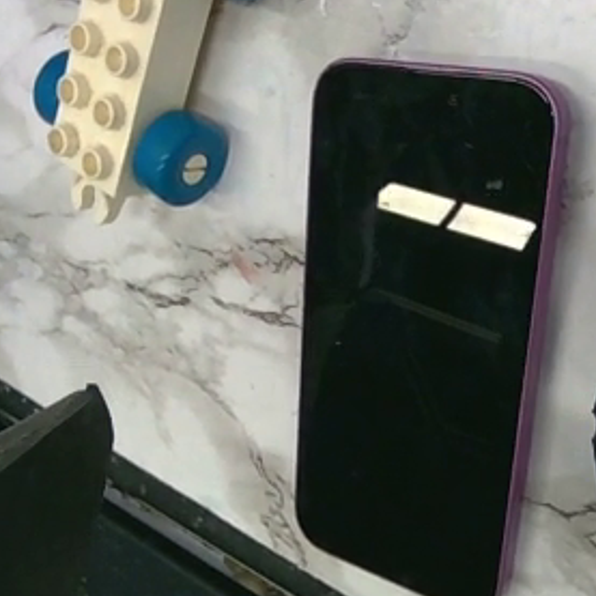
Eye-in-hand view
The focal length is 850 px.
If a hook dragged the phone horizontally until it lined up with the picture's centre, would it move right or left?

Left

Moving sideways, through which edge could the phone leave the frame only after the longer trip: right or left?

Left

